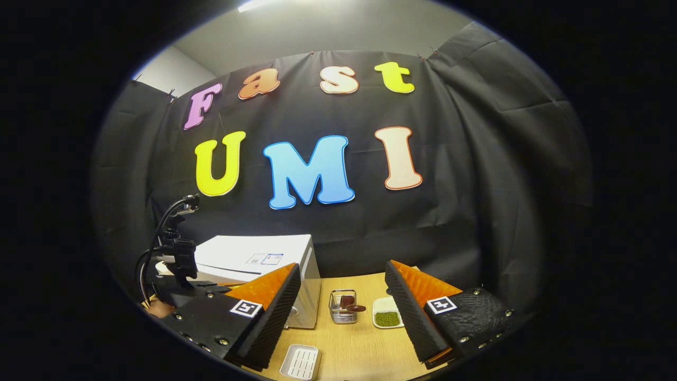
Between the surface at (x=352, y=291) and the food dish at pixel (x=387, y=317), the nearer to the camera turns out to be the food dish at pixel (x=387, y=317).
Between the surface at (x=212, y=275) and the surface at (x=373, y=187), the nearer to the camera turns out to be the surface at (x=212, y=275).
Looking through the camera, the surface at (x=467, y=108) is about 0.559 m away.
The estimated depth of the surface at (x=420, y=268) from the camera is 0.657 m.
Measured point to point, the food dish at pixel (x=387, y=317) and the surface at (x=306, y=216) are 0.511 m apart.
The camera is separated from the surface at (x=306, y=216) by 0.667 m.
From where the picture was taken, the surface at (x=316, y=208) is about 0.668 m away.
